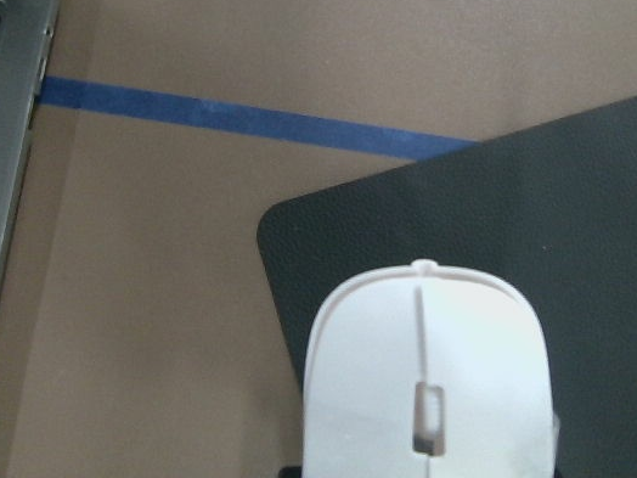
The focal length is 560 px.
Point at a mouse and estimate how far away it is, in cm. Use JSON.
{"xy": [427, 369], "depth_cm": 14.0}
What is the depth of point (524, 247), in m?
0.199
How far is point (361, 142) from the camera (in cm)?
20.0
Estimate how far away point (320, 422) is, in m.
0.141
